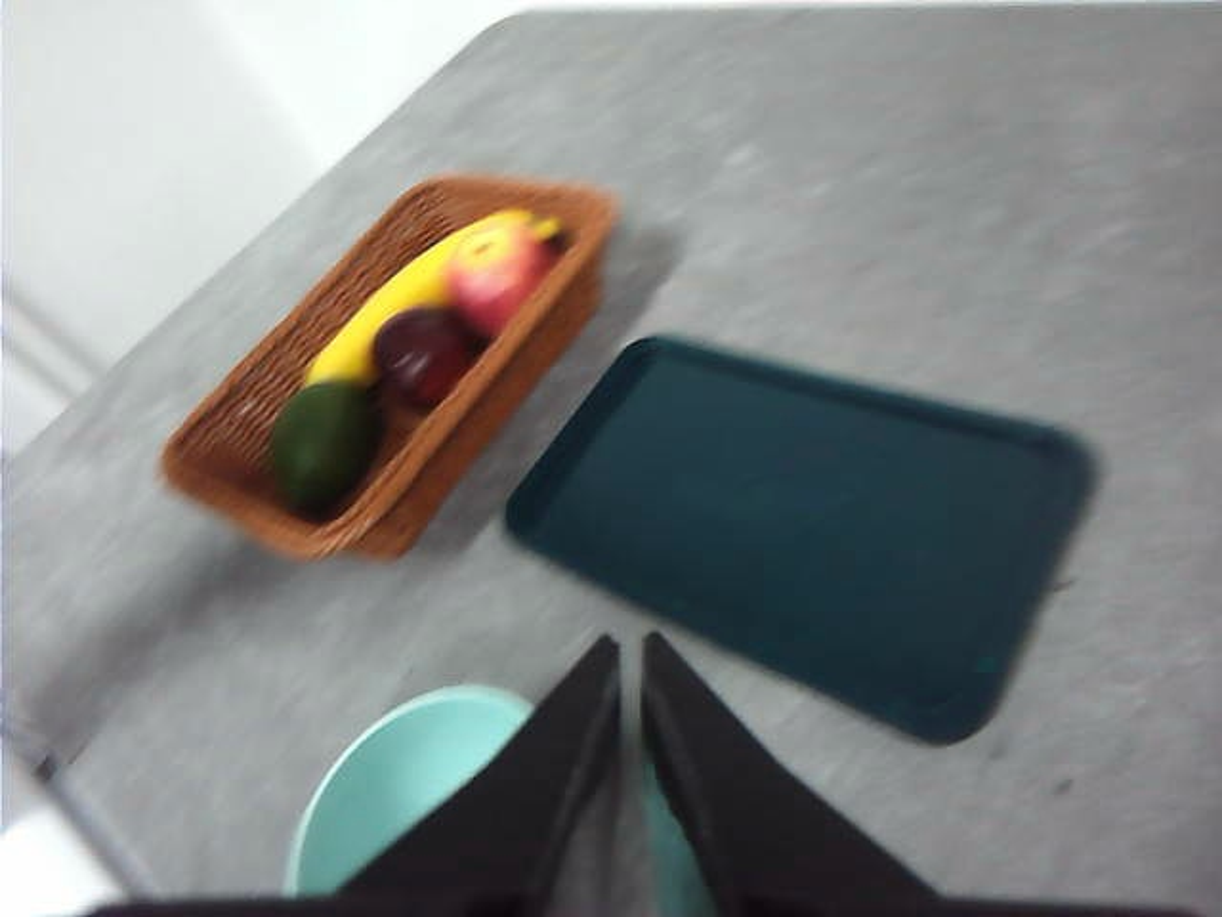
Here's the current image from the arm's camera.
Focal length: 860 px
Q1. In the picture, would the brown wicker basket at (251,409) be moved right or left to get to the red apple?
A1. right

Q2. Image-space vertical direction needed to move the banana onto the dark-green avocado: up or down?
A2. down

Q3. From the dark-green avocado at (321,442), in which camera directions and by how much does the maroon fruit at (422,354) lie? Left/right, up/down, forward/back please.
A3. right: 5.8 cm, up: 5.3 cm and forward: 0.5 cm

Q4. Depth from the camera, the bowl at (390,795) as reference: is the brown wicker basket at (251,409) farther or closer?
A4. farther

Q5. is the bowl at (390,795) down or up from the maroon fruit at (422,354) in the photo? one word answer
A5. down

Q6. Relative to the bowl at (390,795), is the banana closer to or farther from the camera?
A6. farther

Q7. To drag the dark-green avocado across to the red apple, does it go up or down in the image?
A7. up

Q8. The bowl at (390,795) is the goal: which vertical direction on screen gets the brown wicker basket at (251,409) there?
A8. down

